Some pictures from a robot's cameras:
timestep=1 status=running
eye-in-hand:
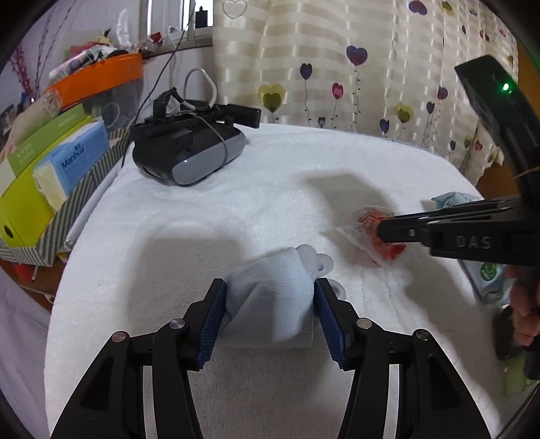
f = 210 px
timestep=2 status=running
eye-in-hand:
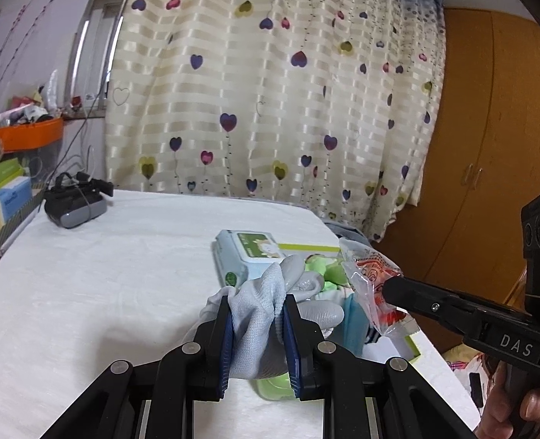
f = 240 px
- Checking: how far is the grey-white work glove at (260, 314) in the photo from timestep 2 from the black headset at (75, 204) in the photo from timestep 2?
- about 18.4 in
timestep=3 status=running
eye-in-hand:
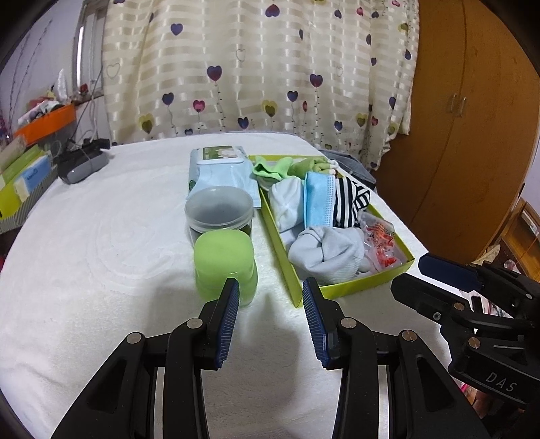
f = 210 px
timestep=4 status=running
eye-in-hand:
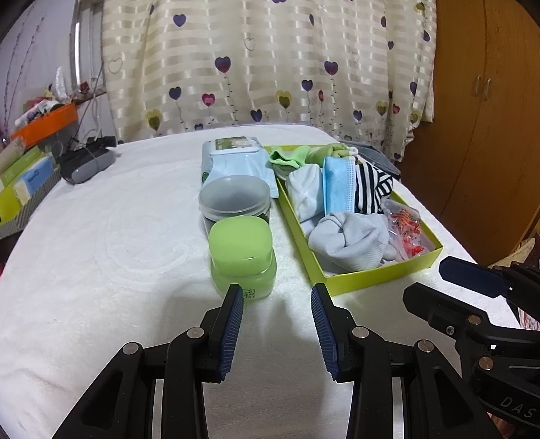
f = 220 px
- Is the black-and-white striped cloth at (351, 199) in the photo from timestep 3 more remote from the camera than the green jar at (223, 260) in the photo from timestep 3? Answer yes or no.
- yes
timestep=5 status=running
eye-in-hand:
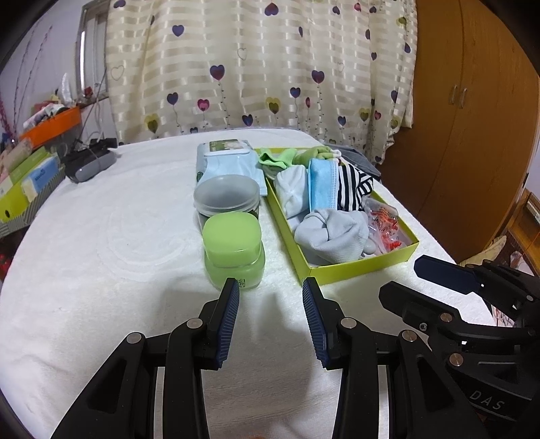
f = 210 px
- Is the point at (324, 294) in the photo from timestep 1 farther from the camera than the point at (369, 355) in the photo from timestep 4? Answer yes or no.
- yes
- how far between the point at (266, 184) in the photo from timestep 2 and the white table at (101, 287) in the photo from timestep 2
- about 27.2 in
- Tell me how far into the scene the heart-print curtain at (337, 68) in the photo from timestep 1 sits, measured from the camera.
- about 16.4 in
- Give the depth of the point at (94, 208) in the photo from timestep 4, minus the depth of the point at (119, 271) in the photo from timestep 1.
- 6.0 in
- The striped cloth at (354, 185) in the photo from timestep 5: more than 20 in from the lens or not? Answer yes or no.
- no
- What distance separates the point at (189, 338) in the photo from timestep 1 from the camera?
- about 2.7 in
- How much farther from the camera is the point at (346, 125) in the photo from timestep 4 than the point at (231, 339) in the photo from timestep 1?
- 31.4 in
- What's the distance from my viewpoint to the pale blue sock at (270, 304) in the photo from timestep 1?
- about 3.8 in
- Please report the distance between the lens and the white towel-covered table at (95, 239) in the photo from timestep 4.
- about 9.3 in
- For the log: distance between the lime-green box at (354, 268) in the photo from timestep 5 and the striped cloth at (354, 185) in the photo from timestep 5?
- about 4.3 in
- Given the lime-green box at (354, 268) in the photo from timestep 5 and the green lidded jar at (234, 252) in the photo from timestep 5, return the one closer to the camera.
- the green lidded jar
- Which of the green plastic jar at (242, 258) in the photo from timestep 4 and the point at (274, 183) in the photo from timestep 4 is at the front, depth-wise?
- the green plastic jar at (242, 258) in the photo from timestep 4
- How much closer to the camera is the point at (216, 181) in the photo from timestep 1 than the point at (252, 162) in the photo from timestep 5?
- 1.5 in
